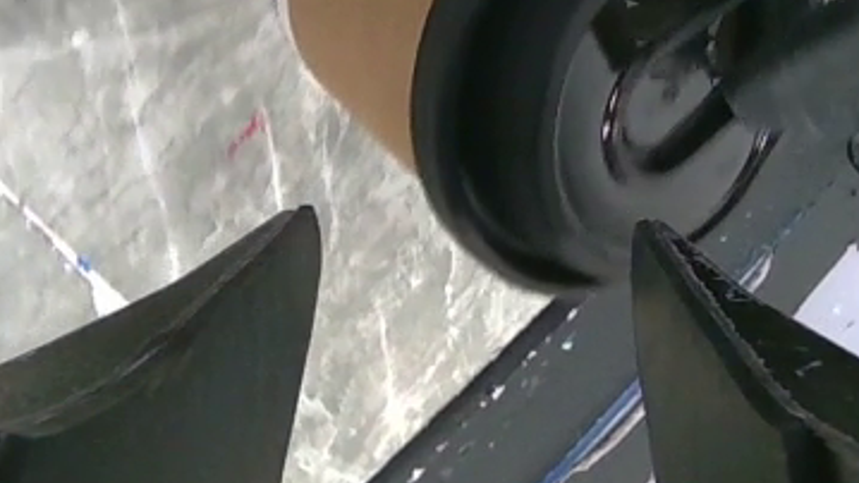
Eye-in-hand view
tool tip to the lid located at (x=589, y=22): 0.04 metres
